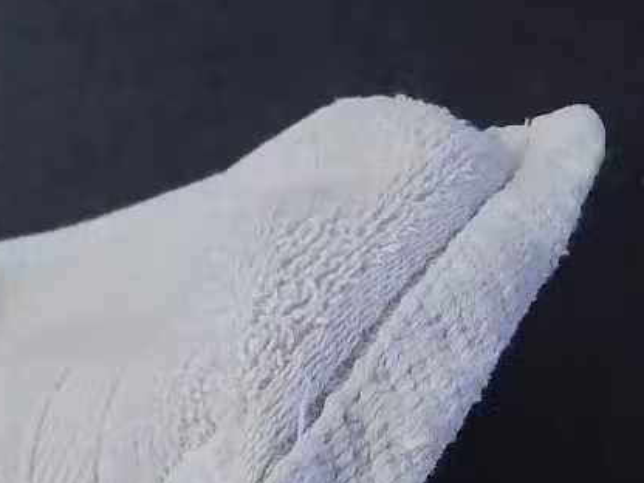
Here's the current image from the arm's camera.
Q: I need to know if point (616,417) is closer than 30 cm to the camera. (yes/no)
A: Yes
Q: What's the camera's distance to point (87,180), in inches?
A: 10.4 in
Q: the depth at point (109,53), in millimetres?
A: 284 mm
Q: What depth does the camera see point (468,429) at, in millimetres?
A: 213 mm
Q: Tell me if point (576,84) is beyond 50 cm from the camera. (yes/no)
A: No
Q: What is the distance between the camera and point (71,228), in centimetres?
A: 24.4 cm
